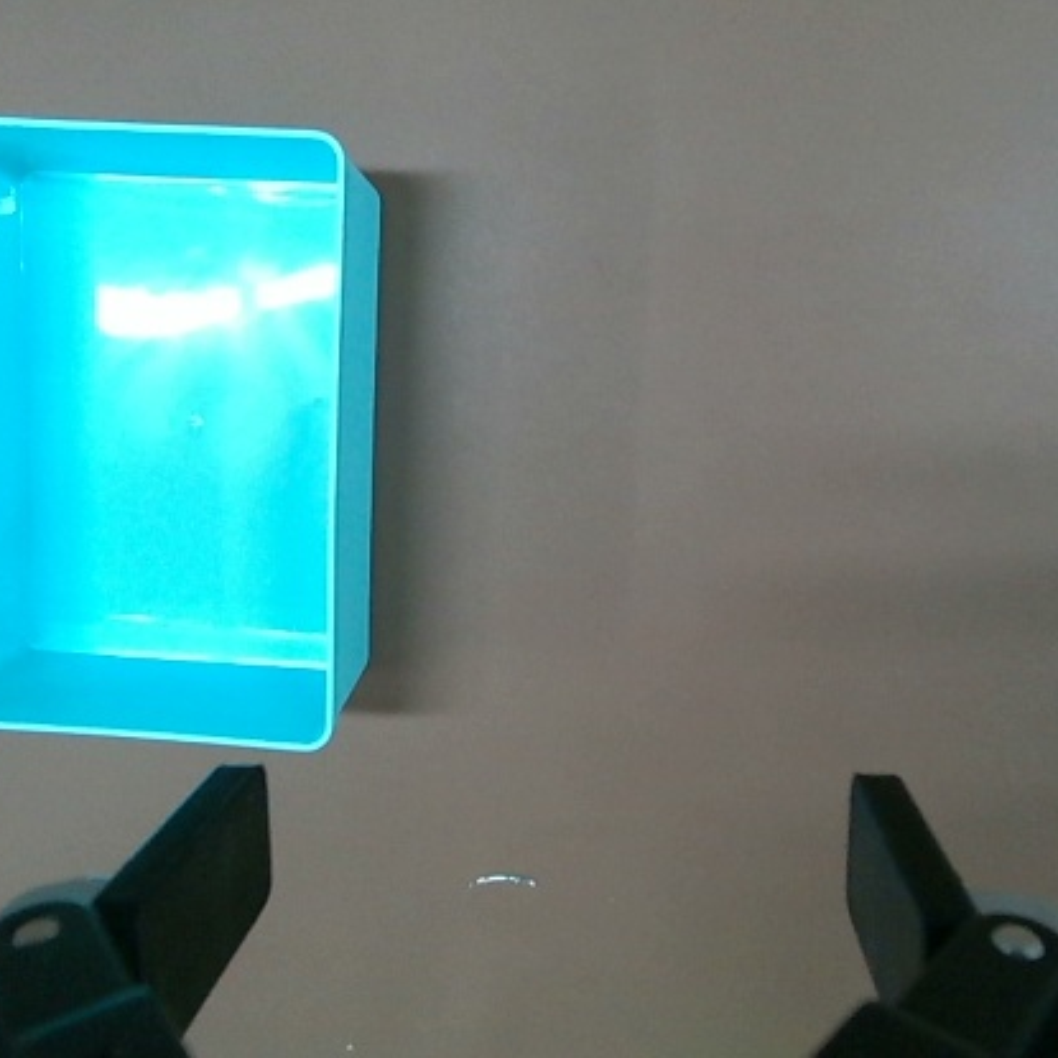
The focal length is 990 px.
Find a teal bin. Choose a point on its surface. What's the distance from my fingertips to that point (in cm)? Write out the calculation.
Where the fingertips would meet: at (560, 830), depth ≈ 16.4 cm
Teal bin: at (131, 307), depth ≈ 60.0 cm
Forward = object depth - fingertip depth = 60.0 - 16.4 = 43.6 cm
Right of the fingertips ≈ -29.0 cm
Down from the fingertips ≈ -15.4 cm
Distance = √(forward² + right² + down²) = √(43.6² + (-29.0)² + (-15.4)²) = 54.6 cm
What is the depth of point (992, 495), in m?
0.599
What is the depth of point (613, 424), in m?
0.600
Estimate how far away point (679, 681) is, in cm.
61.6
